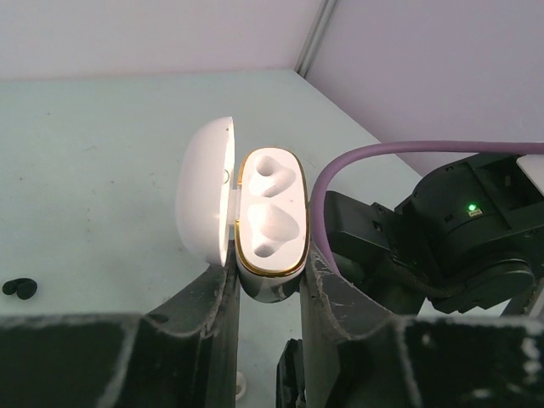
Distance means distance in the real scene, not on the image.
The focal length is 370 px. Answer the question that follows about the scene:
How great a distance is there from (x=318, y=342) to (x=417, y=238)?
18.5 cm

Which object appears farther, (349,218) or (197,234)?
(349,218)

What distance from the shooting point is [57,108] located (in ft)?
1.800

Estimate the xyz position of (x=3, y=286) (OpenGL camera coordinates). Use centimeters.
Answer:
(-24.9, -7.7, -34.2)

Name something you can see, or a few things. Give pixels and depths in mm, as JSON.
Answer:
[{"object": "black earbud", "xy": [19, 288], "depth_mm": 345}, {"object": "white charging case", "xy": [273, 212], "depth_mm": 116}]

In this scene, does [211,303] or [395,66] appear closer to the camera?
[211,303]

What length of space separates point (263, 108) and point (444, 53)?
38.0cm

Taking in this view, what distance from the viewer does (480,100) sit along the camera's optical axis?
2.297ft

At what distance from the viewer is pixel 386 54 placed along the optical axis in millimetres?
810

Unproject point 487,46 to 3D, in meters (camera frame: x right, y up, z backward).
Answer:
(0.402, 0.294, -0.666)

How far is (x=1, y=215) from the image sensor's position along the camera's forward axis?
39.8 cm

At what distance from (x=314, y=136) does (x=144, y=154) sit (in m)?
0.348

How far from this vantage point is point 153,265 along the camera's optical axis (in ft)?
1.368

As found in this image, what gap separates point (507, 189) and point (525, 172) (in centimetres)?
1.5

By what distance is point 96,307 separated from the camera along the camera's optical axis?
364mm

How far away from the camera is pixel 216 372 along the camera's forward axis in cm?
7.4

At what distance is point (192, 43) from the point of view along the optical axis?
2.355 feet

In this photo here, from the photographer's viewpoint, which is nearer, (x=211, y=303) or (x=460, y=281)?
(x=211, y=303)
